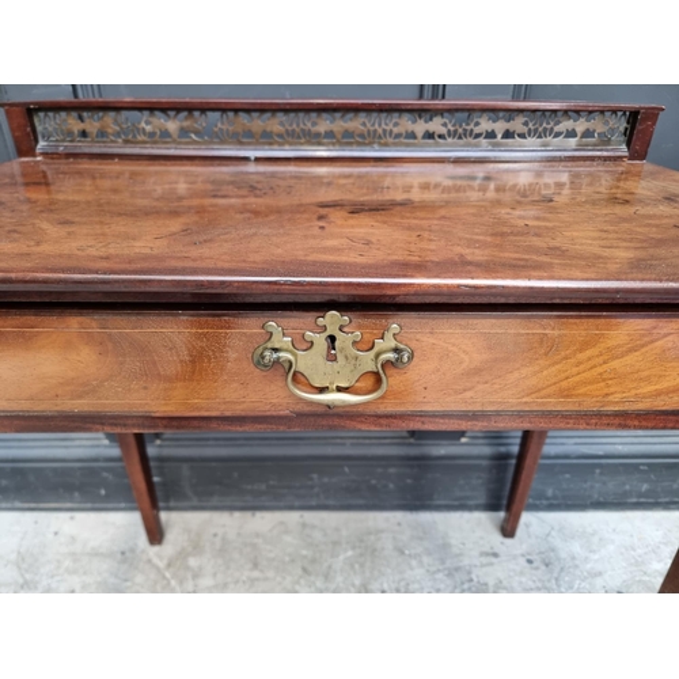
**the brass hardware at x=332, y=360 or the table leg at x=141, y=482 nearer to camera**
The brass hardware.

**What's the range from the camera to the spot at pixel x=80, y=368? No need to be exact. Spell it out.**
Six hundred seventeen millimetres.

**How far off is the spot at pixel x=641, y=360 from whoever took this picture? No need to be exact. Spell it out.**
Six hundred ten millimetres.

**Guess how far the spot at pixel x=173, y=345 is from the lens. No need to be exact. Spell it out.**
Six hundred six millimetres.

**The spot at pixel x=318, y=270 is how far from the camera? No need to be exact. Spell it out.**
Five hundred seventy-one millimetres.

